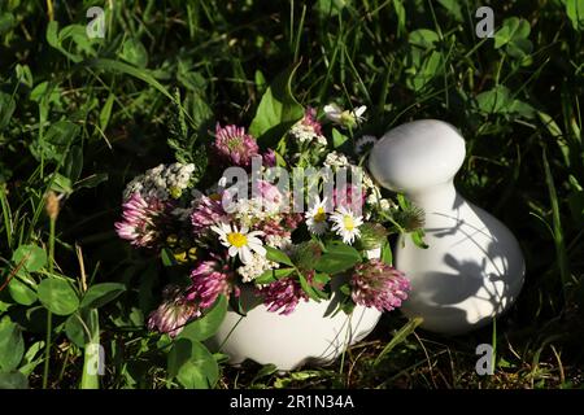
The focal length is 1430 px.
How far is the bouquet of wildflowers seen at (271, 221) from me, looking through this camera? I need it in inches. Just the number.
25.9

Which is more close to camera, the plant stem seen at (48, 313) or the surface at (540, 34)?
plant stem seen at (48, 313)

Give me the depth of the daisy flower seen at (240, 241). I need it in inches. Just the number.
25.5

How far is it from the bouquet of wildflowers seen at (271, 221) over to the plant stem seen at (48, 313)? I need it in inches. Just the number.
4.4

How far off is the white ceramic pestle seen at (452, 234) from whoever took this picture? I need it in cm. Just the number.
70.0

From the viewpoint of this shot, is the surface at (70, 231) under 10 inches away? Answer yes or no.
no

